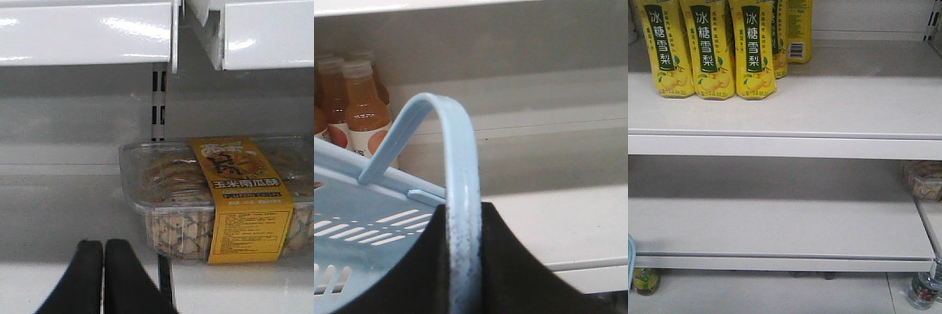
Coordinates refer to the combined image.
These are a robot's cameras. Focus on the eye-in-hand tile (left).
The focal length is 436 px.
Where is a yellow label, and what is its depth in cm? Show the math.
Pixel: (236, 198)
Edge pixels: (215, 203), (289, 192)
Span in the image = √((289 - 215)² + (203 - 192)²) = 75 px
True span ≈ 7.1 cm
Depth = focal length · true span / span in the image = 436 · 7.1 / 75 = 41.3 cm
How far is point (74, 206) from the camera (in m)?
0.580
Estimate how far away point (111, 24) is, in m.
0.214
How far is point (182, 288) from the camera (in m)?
0.433
